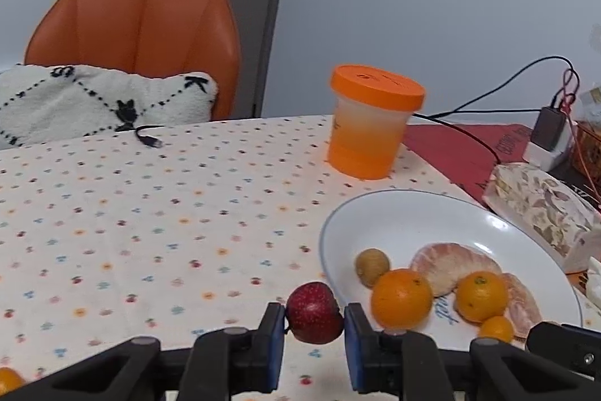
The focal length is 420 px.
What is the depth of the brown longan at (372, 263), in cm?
29.2
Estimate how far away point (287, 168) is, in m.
0.45
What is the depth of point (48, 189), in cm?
33.8
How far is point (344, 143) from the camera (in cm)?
45.2
